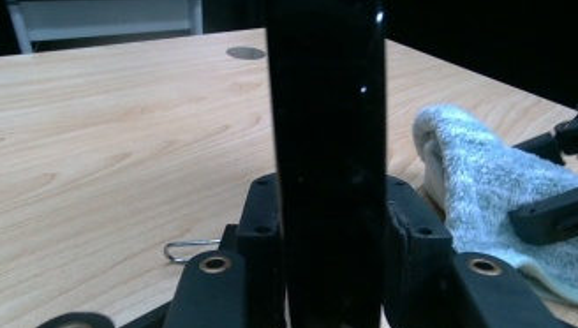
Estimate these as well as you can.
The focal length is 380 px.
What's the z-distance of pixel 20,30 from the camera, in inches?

~56.9 in

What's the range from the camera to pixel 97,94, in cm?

~34.9 cm

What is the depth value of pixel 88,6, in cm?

~159.4 cm

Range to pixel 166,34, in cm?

~187.6 cm

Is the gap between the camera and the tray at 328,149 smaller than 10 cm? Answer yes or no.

Yes

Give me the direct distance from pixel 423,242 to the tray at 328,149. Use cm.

~3.0 cm

